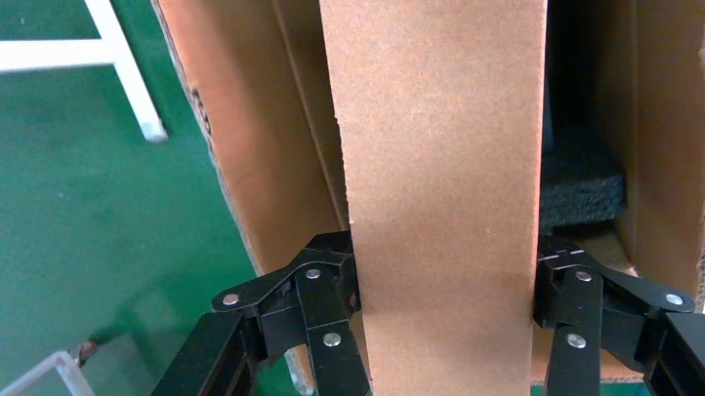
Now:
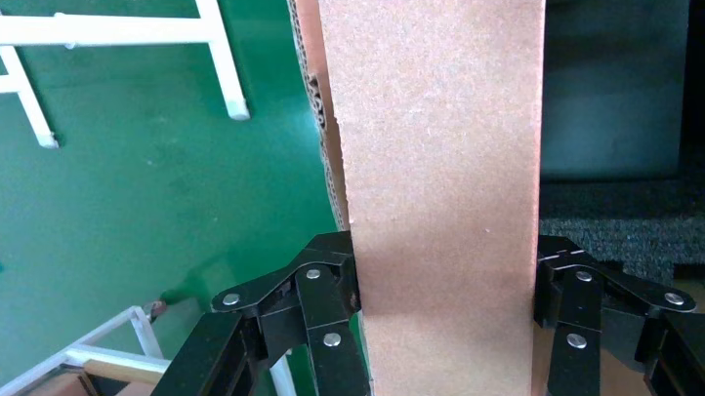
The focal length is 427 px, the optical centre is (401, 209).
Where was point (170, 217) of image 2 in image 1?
[92, 251]
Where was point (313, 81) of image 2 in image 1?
[193, 90]
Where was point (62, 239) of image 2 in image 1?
out of view
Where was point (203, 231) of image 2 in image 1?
[131, 262]
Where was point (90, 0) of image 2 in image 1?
out of view
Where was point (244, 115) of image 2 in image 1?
[162, 137]
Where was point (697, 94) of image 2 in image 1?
[565, 80]
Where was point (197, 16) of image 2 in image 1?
[97, 36]
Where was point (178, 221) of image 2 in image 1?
[101, 255]
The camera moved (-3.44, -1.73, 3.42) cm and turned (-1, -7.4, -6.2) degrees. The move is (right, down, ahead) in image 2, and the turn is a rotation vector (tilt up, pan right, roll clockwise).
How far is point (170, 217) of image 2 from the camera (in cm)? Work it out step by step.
Match in image 1: (92, 251)
Lens distortion: small
Without the rotation = (92, 251) rotated by (1, 7.4, 6.2) degrees = (167, 212)
Shift in y = 212 - 217 = -5 px, too small to triangulate
Depth ~ 174.5 cm
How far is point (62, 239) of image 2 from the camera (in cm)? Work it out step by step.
Match in image 1: out of view, so can't triangulate
Depth ~ 208.3 cm
